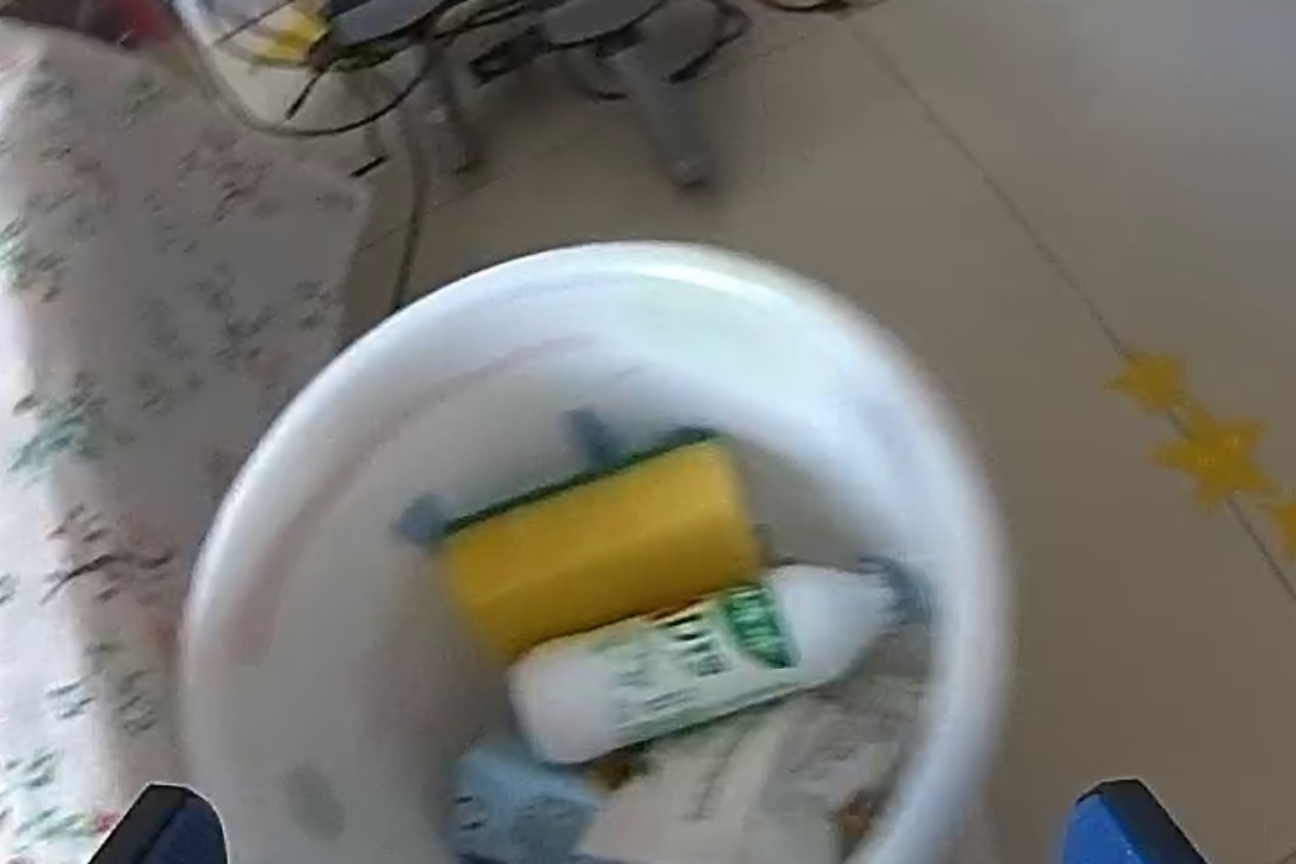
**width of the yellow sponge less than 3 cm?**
nope

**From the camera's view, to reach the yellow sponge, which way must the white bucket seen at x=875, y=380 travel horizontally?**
left

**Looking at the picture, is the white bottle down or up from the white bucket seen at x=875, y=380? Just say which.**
down

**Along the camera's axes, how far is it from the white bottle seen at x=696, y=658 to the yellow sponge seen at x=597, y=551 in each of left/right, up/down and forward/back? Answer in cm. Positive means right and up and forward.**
[-2.8, 3.1, -0.2]

